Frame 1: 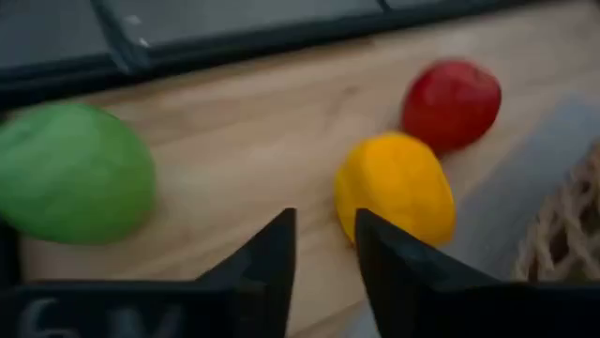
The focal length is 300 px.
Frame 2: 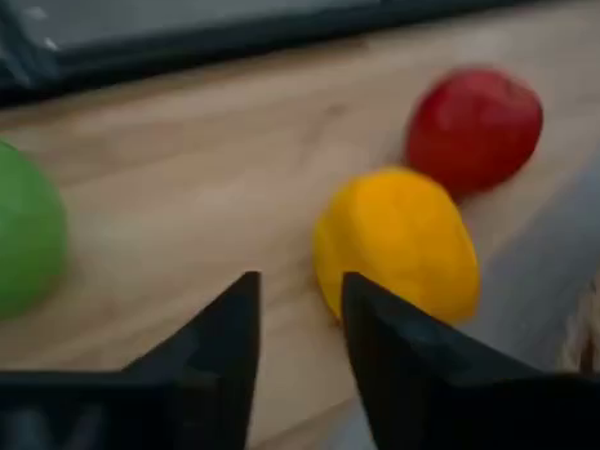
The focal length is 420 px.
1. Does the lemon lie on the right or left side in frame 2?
Right
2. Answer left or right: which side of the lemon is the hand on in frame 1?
Left
